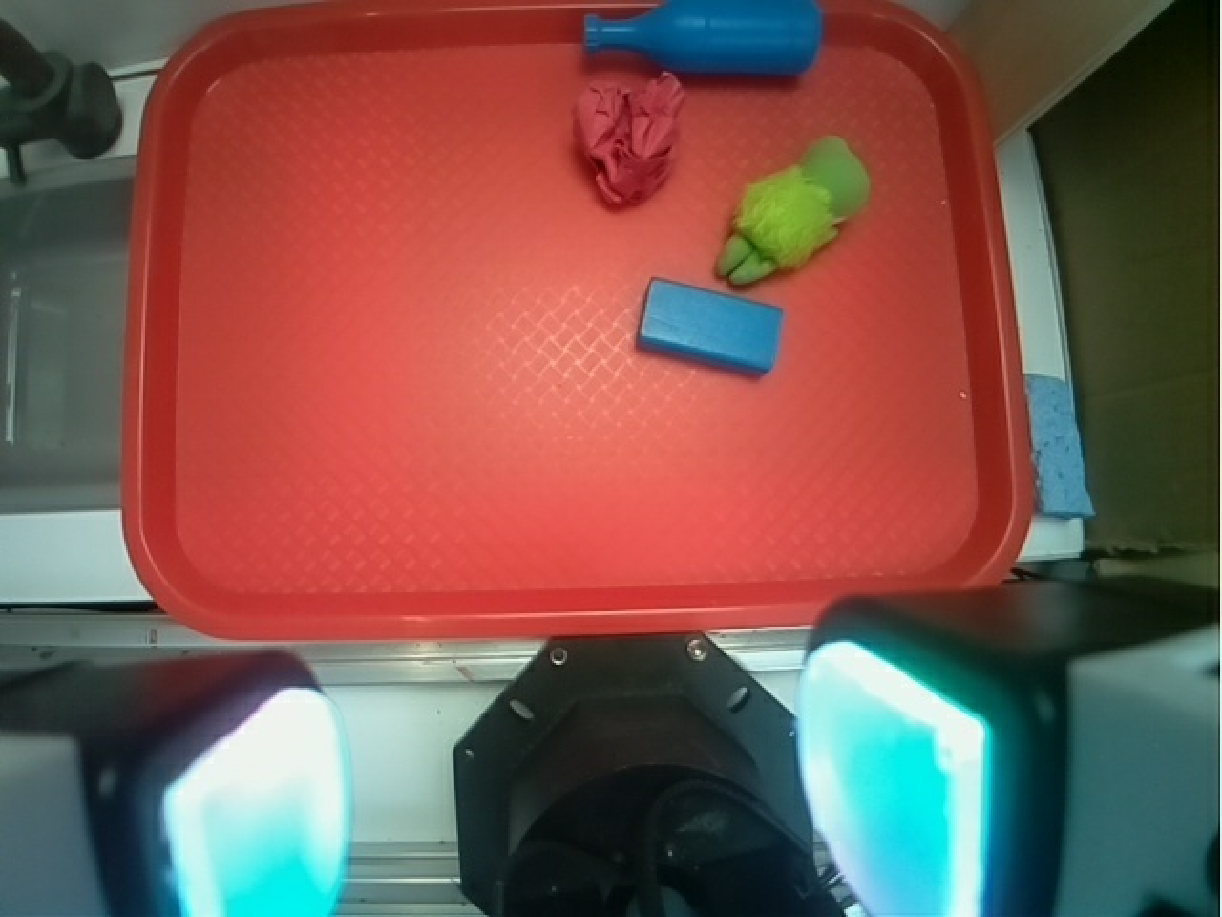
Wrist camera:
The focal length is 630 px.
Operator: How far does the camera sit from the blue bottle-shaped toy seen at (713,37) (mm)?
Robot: I'd estimate 278 mm.
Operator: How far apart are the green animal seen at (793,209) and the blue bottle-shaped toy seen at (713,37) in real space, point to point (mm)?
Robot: 92 mm or so.
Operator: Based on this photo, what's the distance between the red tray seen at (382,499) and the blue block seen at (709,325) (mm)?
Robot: Approximately 166 mm.
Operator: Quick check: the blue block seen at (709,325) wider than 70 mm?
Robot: no
